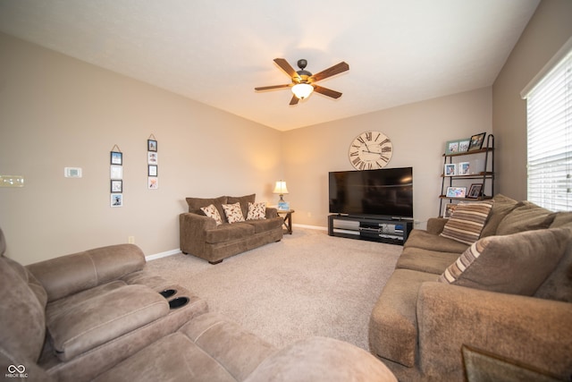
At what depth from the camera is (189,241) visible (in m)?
3.16

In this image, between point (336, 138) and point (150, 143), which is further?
point (336, 138)

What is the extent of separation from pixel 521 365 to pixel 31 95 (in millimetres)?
4046

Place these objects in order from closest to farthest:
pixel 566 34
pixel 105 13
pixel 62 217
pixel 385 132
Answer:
pixel 566 34
pixel 105 13
pixel 62 217
pixel 385 132

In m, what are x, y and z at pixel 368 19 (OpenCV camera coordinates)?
(0.77, -1.61, 1.92)

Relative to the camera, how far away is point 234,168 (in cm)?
442

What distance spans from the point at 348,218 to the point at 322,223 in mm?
941

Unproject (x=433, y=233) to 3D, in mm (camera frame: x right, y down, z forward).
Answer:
(1821, 528, 2520)

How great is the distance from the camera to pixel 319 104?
153 inches

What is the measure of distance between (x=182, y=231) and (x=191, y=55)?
2.47m

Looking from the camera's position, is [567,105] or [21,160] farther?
[21,160]

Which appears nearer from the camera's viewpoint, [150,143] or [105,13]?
[105,13]

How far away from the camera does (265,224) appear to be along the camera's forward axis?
362cm

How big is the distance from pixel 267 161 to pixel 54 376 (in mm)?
4801

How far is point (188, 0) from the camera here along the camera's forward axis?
1.71 m

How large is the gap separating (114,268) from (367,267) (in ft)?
8.43

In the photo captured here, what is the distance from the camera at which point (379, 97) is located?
3.62 meters

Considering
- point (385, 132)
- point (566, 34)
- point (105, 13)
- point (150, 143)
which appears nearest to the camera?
point (566, 34)

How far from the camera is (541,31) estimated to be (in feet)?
5.79

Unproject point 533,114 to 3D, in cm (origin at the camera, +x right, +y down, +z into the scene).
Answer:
(239, -73, 198)

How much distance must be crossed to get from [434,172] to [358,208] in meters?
1.48

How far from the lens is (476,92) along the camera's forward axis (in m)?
3.33

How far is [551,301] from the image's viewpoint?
0.75 metres
